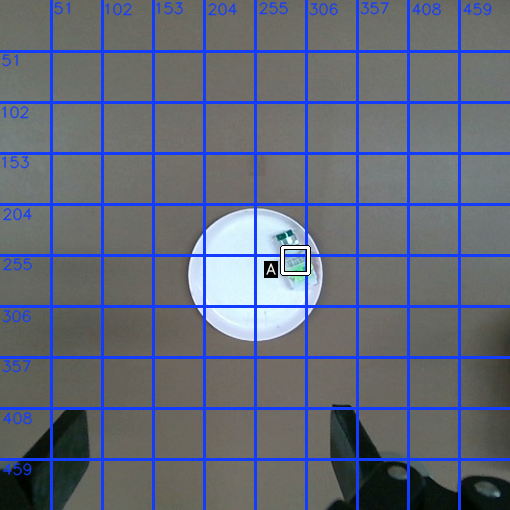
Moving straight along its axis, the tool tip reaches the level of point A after 39.2 centimeters.
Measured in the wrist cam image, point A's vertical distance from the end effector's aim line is 2.6 centimeters up.
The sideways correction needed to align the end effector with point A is 8.6 centimeters to the right.
